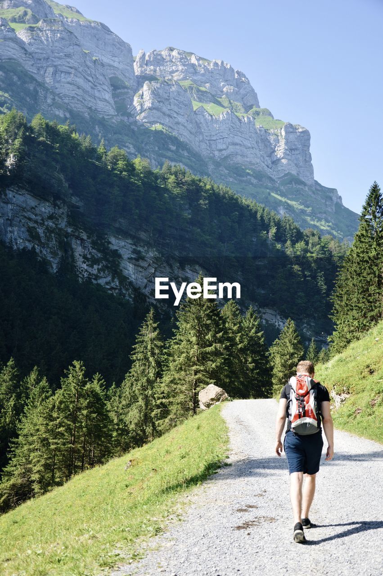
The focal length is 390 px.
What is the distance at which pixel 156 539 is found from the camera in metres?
6.25

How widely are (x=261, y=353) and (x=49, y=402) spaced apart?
28.1 meters

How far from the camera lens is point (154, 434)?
4381 cm

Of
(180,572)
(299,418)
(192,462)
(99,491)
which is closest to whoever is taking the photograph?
(180,572)

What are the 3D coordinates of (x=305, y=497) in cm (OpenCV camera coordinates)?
(181, 332, 614)

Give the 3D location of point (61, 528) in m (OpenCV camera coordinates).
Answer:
(-3.98, 7.41, 11.89)

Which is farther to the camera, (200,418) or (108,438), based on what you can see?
(108,438)

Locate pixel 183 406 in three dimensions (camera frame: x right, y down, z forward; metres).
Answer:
(-0.66, 10.20, 33.28)

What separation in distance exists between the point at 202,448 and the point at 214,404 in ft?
48.2

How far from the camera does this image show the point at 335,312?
169 ft

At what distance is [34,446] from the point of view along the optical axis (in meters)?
40.0

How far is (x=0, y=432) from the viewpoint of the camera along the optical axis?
2199 inches

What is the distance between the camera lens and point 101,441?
3906 centimetres

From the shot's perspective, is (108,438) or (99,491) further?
(108,438)

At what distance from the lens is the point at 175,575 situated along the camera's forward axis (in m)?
4.93

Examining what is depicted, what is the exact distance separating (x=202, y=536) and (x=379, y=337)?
64.4 feet

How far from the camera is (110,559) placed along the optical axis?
5605 mm

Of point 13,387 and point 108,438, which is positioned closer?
point 108,438

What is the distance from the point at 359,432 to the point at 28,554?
13133 mm

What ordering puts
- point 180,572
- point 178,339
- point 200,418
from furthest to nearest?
point 178,339, point 200,418, point 180,572

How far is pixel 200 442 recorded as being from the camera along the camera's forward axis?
53.7ft

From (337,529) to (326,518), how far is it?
24.8 inches

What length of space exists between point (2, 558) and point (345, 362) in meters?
19.9
